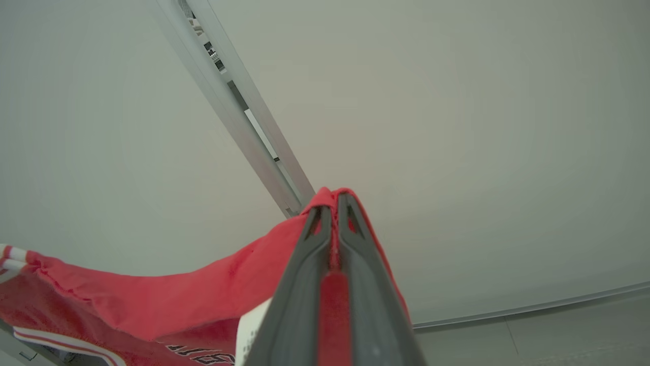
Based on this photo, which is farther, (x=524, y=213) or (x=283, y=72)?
(x=524, y=213)

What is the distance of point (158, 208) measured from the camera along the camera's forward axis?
1.801ft

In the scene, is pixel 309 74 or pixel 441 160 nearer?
pixel 309 74

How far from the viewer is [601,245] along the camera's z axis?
0.444 metres

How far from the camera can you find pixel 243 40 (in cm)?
37.3

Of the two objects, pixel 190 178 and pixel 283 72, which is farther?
pixel 190 178

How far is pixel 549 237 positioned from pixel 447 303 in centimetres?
24.9

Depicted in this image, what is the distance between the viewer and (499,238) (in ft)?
1.532

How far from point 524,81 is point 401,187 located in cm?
23.5

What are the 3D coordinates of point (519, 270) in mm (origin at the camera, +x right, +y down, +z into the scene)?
(400, 179, 494)

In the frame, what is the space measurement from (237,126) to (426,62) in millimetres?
317

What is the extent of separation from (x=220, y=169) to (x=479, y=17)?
474 millimetres

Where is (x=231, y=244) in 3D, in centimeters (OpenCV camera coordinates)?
(-20.6, 14.1, 56.8)

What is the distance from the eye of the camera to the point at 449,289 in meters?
0.543

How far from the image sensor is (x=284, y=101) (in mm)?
405

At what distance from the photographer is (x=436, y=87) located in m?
0.364

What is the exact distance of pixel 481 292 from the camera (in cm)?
53.5

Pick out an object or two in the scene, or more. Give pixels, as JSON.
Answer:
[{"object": "garment", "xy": [152, 305]}]
